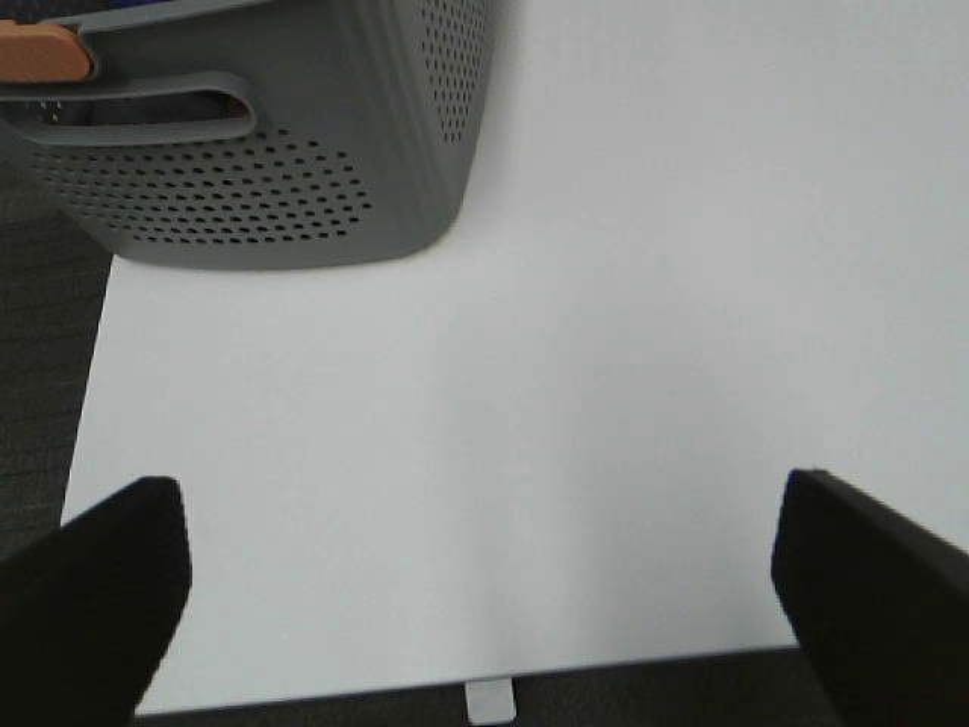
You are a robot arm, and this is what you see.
How far am I from the grey perforated basket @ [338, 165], measured at the fingertips? Answer in millimeters. Number only.
Answer:
275
